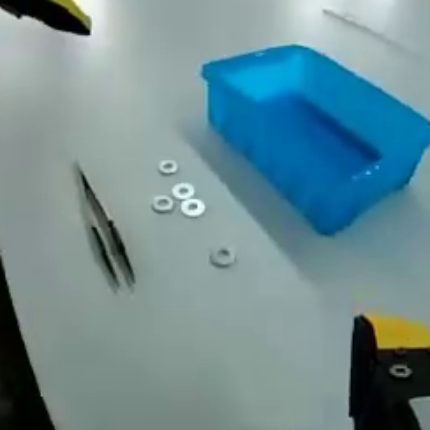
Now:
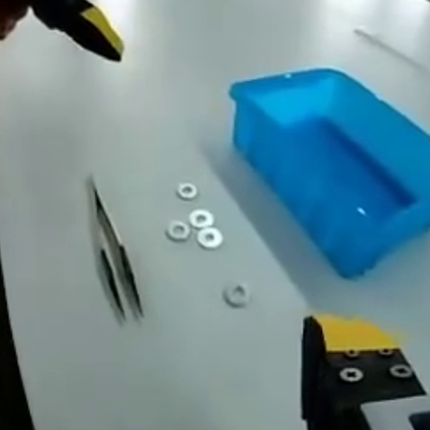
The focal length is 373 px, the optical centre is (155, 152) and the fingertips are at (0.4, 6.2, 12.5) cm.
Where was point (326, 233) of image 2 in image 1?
[304, 196]
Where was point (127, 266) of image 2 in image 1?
[117, 239]
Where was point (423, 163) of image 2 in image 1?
[391, 123]
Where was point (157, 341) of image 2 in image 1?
[152, 306]
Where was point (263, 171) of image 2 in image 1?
[239, 144]
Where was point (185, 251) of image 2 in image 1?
[171, 221]
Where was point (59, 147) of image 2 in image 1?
[43, 136]
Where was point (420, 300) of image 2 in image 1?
[399, 253]
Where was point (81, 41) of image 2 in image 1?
[50, 22]
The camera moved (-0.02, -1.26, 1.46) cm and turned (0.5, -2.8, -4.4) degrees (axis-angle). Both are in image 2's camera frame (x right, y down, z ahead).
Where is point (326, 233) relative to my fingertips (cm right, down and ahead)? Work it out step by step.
Match in image 1: (304, 196)
Lens distortion: too large to triangulate
Estimated depth ≈ 20.5 cm
Right of the camera ≈ 10.3 cm
Down from the camera ≈ 4.9 cm
From the fingertips = (right, down, depth) - fingertips = (10.3, 4.9, 20.5) - (0.4, 6.2, 12.5) = (9.9, -1.3, 8.0) cm
Is that point where the fingertips would close? no
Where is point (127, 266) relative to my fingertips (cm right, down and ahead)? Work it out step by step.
Match in image 1: (117, 239)
Lens distortion: too large to triangulate
Estimated depth ≈ 21.2 cm
Right of the camera ≈ -1.7 cm
Down from the camera ≈ 6.7 cm
From the fingertips = (right, down, depth) - fingertips = (-1.7, 6.7, 21.2) - (0.4, 6.2, 12.5) = (-2.1, 0.5, 8.7) cm
Is that point where the fingertips would close? no
